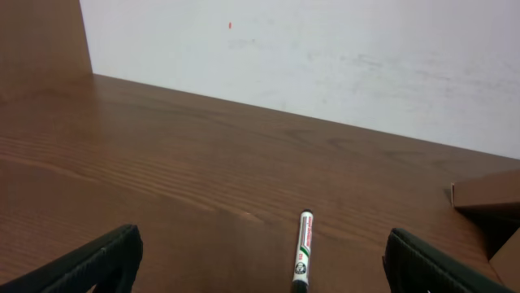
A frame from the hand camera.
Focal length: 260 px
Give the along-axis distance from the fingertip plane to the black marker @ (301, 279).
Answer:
Depth-wise, along the approach, the black marker @ (301, 279) lies in front of the fingers by 3.9 in.
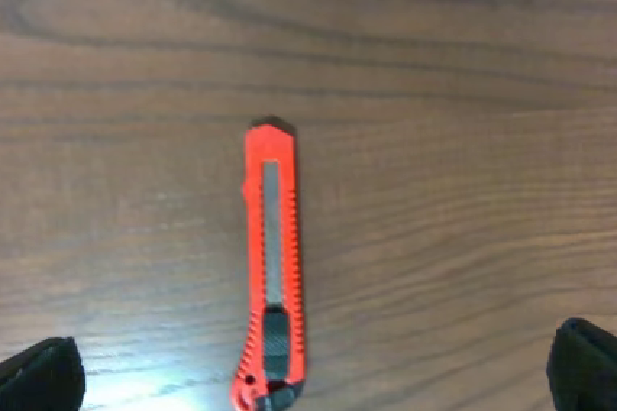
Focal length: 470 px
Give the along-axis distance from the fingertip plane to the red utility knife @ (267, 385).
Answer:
Depth-wise, along the approach, the red utility knife @ (267, 385) lies in front of the fingers by 4.2 in.
